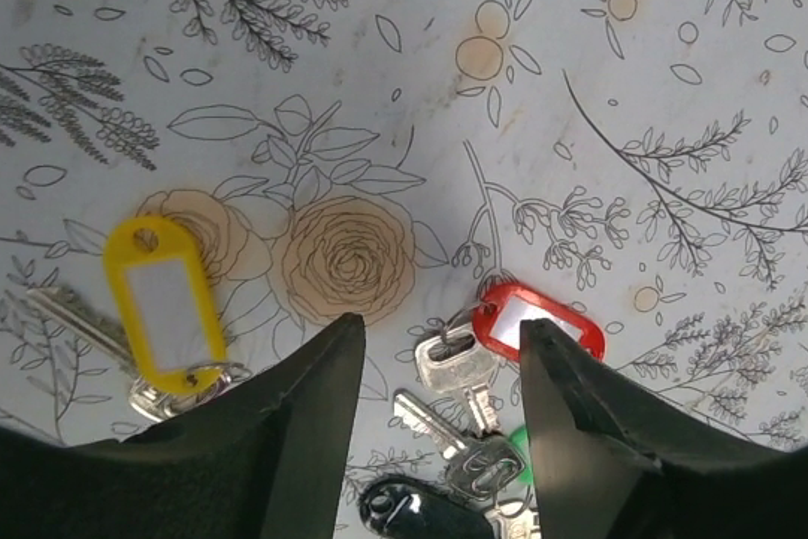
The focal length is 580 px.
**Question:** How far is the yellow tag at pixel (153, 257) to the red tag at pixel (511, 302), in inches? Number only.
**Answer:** 3.8

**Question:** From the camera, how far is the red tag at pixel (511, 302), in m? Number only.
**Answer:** 0.171

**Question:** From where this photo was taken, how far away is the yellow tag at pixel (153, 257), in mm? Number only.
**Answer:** 143

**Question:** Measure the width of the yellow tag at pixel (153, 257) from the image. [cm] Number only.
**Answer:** 2.2

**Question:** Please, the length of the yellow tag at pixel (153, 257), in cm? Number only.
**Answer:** 4.8

